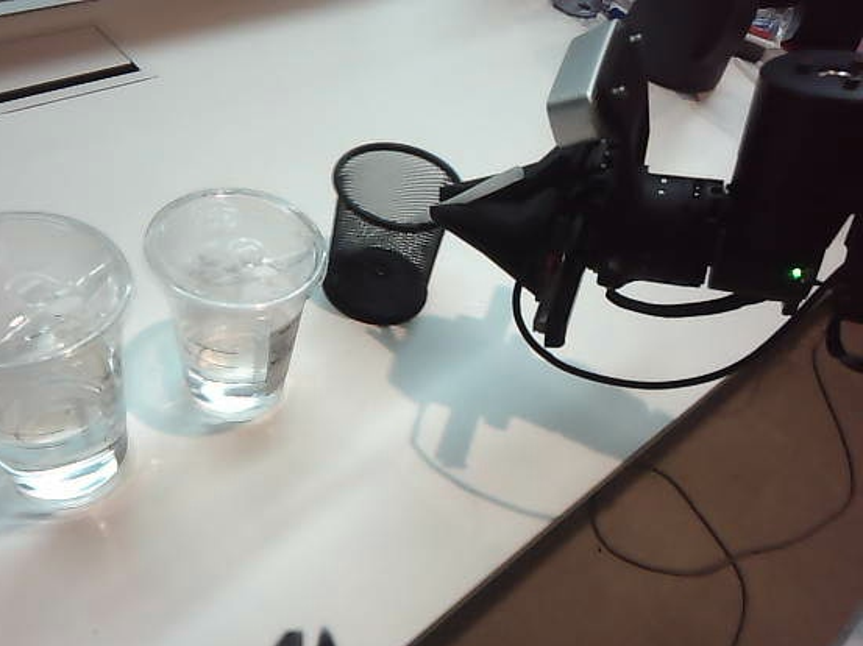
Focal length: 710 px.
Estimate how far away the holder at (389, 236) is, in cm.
50.4
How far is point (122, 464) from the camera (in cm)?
42.5
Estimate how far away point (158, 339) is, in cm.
48.7
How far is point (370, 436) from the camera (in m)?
0.468
